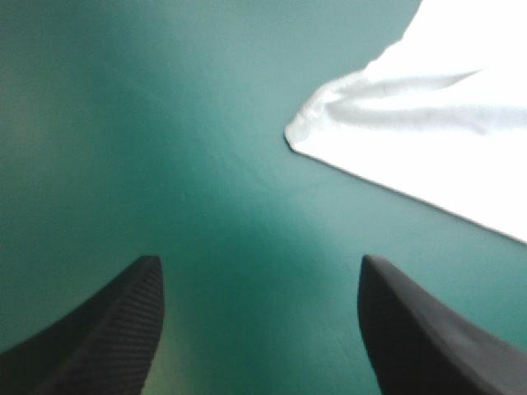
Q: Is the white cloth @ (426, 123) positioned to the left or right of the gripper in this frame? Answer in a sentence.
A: In this image, the white cloth @ (426, 123) sits on the gripper's right.
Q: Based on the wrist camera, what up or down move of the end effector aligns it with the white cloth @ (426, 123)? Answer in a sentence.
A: In the end effector frame, the vertical misalignment between the approach axis and the white cloth @ (426, 123) is 1.8 centimeters up.
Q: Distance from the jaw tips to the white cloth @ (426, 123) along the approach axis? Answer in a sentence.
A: For the fingertips to be even with the white cloth @ (426, 123), the arm must advance 13.0 centimeters.
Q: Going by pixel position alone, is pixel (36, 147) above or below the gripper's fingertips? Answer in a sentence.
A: Pixel (36, 147) appears above the gripper's fingertips in the photo.
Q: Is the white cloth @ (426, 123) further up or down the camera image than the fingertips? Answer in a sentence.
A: In the camera image, the white cloth @ (426, 123) appears further up.
